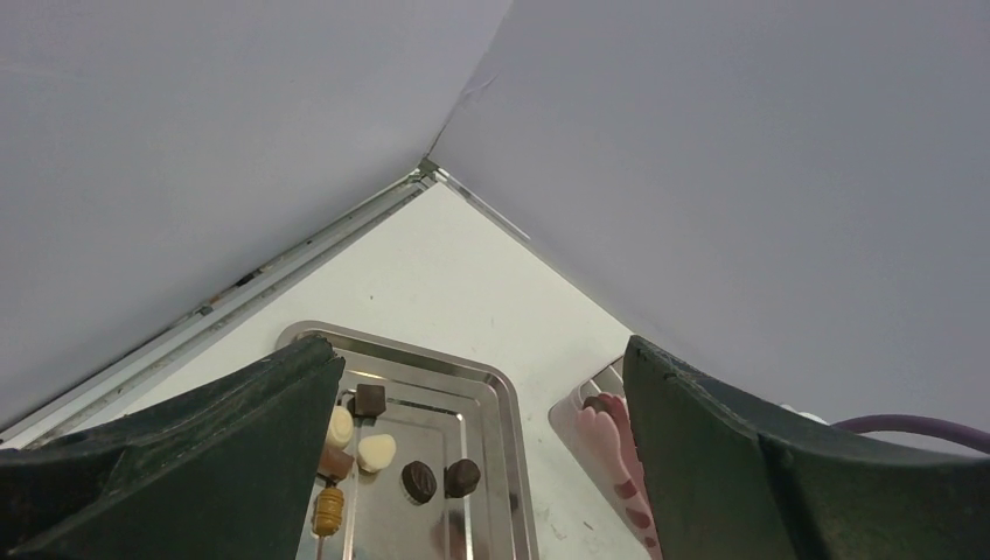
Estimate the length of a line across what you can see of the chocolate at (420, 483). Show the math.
Physical size ≈ 3.7 cm
Edges: (410, 462), (429, 501)
Apparent size = √((429 - 410)² + (501 - 462)²) = 43 px
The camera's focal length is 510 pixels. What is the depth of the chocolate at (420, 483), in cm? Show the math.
Depth = focal length · physical size / apparent size = 510 · 3.7 / 43 = 43.9 cm
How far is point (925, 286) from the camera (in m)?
0.64
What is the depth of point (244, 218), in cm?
46.3
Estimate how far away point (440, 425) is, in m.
0.51
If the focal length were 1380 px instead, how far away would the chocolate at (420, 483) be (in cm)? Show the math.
Depth = focal length · physical size / apparent size = 1380 · 3.7 / 43 = 118.7 cm
